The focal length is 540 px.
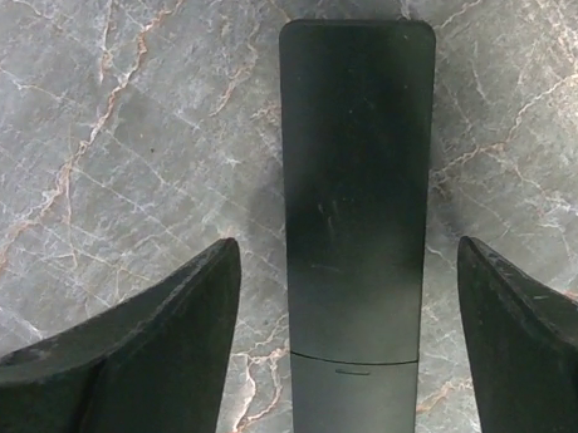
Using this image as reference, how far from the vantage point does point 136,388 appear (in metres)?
0.08

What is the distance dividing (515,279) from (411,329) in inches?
1.95

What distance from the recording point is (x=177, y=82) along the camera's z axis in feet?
0.50

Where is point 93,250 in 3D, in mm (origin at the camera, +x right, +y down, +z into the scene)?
(-61, 10, 180)

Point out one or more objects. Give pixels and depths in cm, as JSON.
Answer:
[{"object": "black remote", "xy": [356, 196], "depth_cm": 13.9}]

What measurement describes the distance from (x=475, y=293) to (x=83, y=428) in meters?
0.09

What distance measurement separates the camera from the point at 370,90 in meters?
0.13

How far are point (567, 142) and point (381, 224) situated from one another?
0.05m

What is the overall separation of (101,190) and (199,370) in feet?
0.26

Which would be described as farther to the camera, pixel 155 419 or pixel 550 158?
pixel 550 158

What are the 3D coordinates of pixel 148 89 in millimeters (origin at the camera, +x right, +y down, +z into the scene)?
(-38, -36, 155)

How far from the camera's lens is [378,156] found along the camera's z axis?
0.438ft

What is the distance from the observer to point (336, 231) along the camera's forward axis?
0.474 feet

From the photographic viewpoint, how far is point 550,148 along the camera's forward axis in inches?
5.34

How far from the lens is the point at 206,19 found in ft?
0.47

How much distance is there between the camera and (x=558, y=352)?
0.243 ft

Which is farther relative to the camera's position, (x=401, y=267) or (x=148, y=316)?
(x=401, y=267)

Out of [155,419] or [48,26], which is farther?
[48,26]
